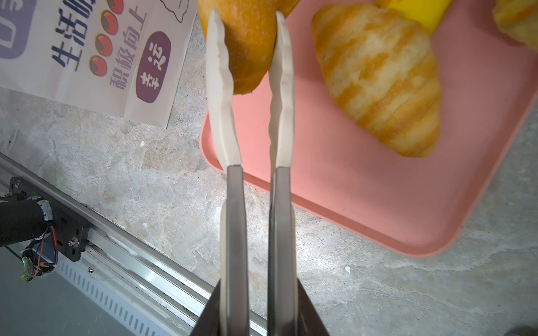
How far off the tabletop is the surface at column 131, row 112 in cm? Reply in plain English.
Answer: Measured up from the tabletop, the surface at column 131, row 112 is at 5.1 centimeters.
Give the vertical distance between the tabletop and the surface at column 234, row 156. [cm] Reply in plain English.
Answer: The surface at column 234, row 156 is 14.1 centimeters above the tabletop.
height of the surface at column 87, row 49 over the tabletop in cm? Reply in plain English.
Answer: Measured up from the tabletop, the surface at column 87, row 49 is at 10.2 centimeters.
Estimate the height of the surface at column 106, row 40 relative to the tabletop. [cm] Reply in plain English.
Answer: Measured up from the tabletop, the surface at column 106, row 40 is at 9.1 centimeters.
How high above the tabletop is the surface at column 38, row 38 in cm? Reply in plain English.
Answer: Relative to the tabletop, the height of the surface at column 38, row 38 is 12.9 centimeters.
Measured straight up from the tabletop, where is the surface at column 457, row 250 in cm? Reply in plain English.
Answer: Relative to the tabletop, the height of the surface at column 457, row 250 is 0.0 centimeters.
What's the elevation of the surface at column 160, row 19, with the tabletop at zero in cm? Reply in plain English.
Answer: Relative to the tabletop, the height of the surface at column 160, row 19 is 4.8 centimeters.
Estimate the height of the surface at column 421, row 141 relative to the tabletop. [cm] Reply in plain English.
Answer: The surface at column 421, row 141 is 4.3 centimeters above the tabletop.
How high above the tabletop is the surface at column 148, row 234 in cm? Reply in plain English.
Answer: The surface at column 148, row 234 is 0.0 centimeters above the tabletop.
